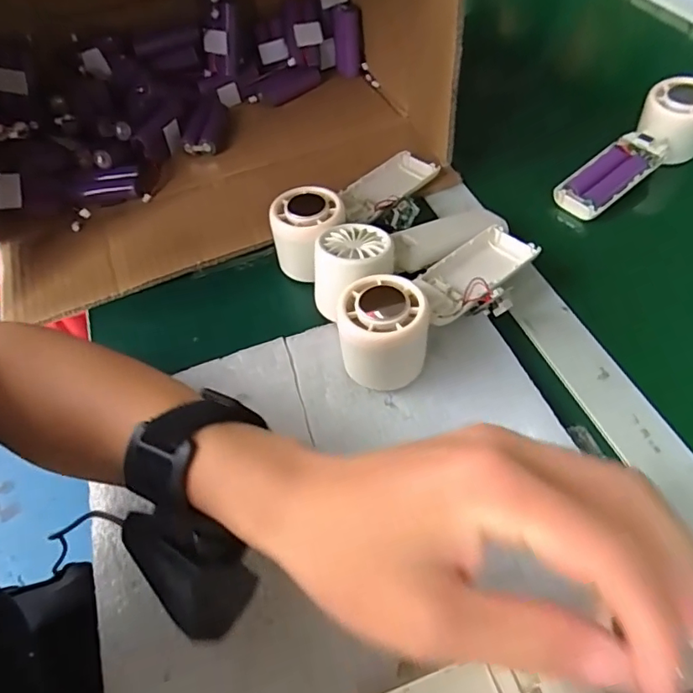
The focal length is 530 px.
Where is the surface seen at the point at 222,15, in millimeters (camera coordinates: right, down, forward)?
(-118, -316, 484)

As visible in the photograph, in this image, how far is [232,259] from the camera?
0.433 metres

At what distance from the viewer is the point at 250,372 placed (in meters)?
0.363

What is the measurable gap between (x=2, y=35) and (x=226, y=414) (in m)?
0.481

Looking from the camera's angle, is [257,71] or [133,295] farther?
[257,71]

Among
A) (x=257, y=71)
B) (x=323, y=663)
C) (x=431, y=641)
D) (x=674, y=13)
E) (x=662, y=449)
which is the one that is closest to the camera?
(x=431, y=641)

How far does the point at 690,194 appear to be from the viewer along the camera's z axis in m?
0.478

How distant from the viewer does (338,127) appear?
21.01 inches

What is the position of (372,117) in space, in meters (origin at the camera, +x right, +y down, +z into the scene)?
(0.027, -0.238, 0.532)

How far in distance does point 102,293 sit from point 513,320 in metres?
0.316

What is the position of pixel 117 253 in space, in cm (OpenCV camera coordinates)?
(-19.4, -8.0, 44.1)

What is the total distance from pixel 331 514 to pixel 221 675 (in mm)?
151

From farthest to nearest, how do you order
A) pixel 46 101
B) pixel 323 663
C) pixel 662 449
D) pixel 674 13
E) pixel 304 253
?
pixel 674 13 > pixel 46 101 > pixel 304 253 > pixel 662 449 > pixel 323 663

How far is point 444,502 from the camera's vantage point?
0.515 ft

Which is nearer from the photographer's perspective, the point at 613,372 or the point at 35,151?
the point at 613,372

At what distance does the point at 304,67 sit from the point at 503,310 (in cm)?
36.3

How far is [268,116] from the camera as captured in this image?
549 mm

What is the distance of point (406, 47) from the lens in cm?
51.4

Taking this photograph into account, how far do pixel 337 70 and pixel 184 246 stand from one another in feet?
0.987

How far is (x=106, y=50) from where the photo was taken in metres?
0.496

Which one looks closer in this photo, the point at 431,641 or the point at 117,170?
the point at 431,641

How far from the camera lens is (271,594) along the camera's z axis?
0.938ft

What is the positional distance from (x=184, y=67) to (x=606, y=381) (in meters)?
0.480
